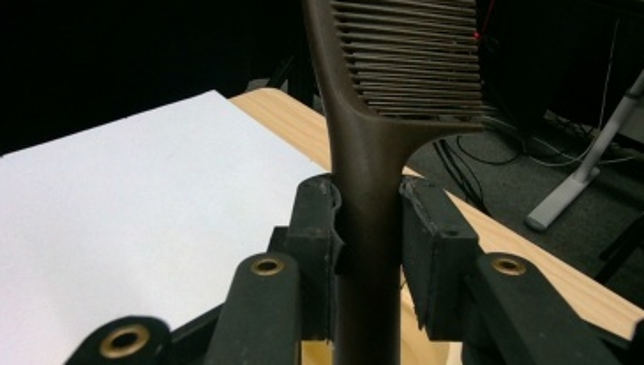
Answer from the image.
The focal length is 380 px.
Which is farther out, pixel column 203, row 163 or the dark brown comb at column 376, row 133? Pixel column 203, row 163 is farther.
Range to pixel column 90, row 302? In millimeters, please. About 282 millimeters.
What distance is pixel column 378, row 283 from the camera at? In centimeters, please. Pixel column 378, row 283 sits about 9.2 centimeters away.
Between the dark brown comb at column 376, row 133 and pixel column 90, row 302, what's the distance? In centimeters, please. Roughly 28.1 centimeters.
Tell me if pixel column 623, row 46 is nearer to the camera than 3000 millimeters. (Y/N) Y
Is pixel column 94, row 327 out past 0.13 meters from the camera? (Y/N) Y
